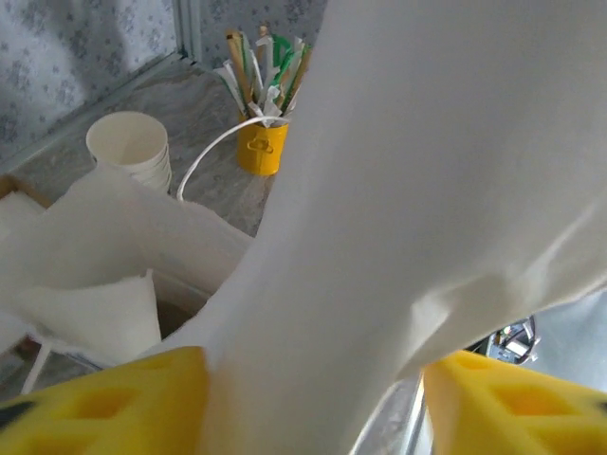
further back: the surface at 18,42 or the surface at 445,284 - the surface at 18,42
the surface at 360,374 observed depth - 6.7 cm
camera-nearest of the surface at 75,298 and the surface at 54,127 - the surface at 75,298
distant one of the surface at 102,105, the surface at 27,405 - the surface at 102,105
